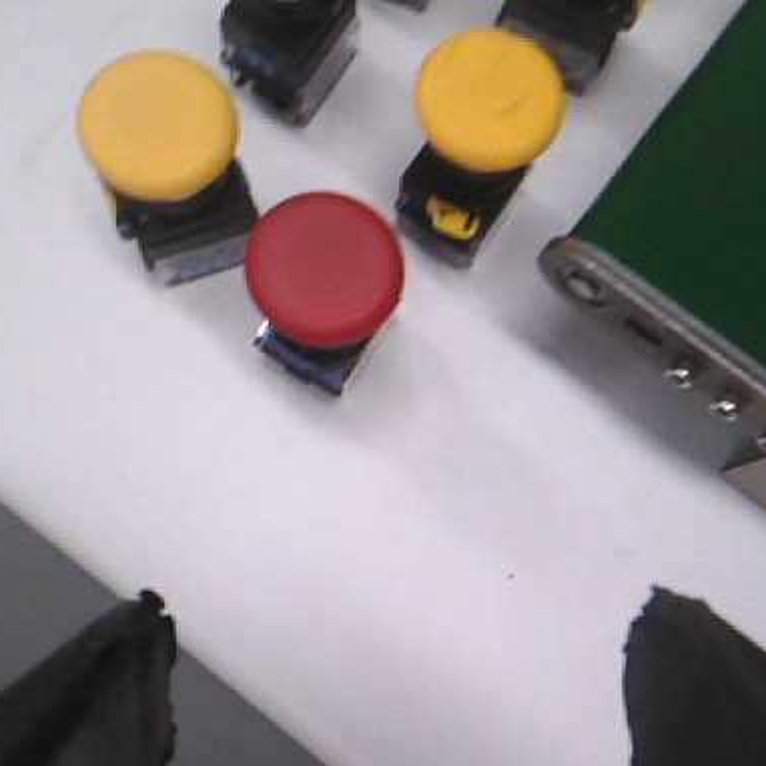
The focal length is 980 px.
Q: To pick up the yellow button at <157, 121>, how wide is it across? Report lengths in meters. Tell me briefly.
A: Best guess: 0.037 metres.
Q: width of the red button at <321, 259>? Report lengths in meters. Tell me briefly.
A: 0.037 metres
Q: Tell me the distance from the viewpoint to the yellow button at <157, 121>. Report lengths in meters. Tell me briefly.
A: 0.235 metres or so.
Q: How far off is the red button at <321, 259> from whoever took this picture? Report lengths in meters. Tell me briefly.
A: That's 0.232 metres.
